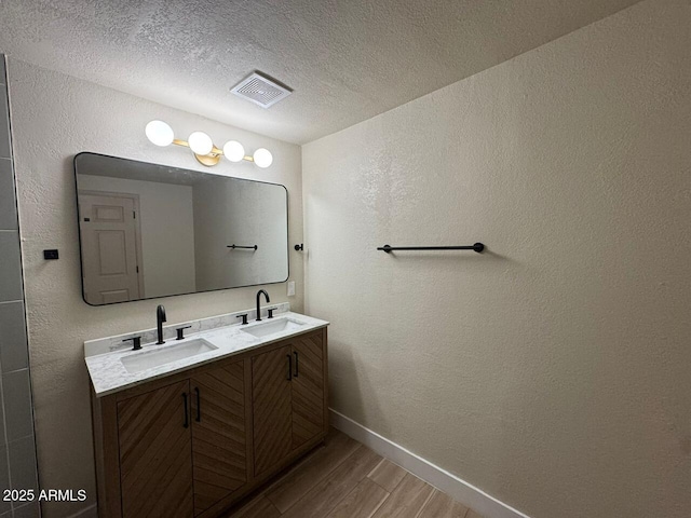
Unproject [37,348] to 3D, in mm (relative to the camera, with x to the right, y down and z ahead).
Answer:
(-1443, 417, 1327)

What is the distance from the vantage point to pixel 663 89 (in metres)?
1.00

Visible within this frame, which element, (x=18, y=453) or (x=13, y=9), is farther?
(x=18, y=453)

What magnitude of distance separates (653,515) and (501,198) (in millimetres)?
1351

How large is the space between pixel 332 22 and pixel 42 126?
1.42 m

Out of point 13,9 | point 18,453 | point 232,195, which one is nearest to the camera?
point 13,9

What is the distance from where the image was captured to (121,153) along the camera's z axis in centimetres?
154

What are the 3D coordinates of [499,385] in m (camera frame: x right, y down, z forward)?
(0.77, 0.63, 1.41)

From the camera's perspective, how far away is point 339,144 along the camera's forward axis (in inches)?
81.8

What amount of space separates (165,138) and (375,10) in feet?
4.18

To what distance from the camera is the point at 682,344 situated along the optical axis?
0.99 m

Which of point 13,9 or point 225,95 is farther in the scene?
point 225,95

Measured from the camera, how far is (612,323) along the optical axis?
111 centimetres

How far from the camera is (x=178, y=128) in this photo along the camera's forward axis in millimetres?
1736

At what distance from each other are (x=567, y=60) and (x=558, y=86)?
3.8 inches

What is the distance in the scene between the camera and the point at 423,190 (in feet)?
5.39

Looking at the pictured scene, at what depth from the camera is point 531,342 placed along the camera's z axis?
1.31m

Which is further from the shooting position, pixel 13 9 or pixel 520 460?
pixel 520 460

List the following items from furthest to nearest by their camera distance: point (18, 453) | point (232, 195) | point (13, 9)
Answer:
point (232, 195) > point (18, 453) > point (13, 9)

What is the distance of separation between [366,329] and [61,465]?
1.72 m

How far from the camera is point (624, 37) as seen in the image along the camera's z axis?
1.05m

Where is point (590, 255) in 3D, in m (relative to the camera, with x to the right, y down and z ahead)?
(0.99, -0.02, 1.15)

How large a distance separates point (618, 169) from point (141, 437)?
2.23 m
